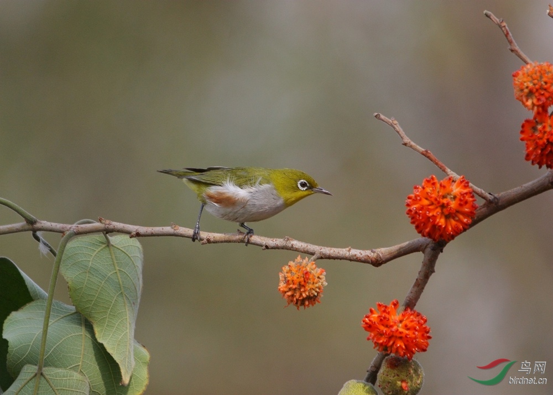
**Of the green fruit at (x=400, y=376) and the green leaf at (x=107, y=290), which sits deeper in the scene?
[A] the green fruit
[B] the green leaf**
[B] the green leaf

**I need the width of the green fruit at (x=400, y=376).
[A] 3cm
[B] 4cm**
[A] 3cm

**Check the length of the leaf stem at (x=50, y=303).
[A] 10cm
[B] 5cm**
[A] 10cm

**How far is the green leaf at (x=107, y=290) to the leaf stem at (x=50, y=303)?
[A] 8cm
[B] 5cm**
[B] 5cm

**So how long's the thin twig at (x=429, y=155)?
[A] 8cm
[B] 14cm**
[A] 8cm

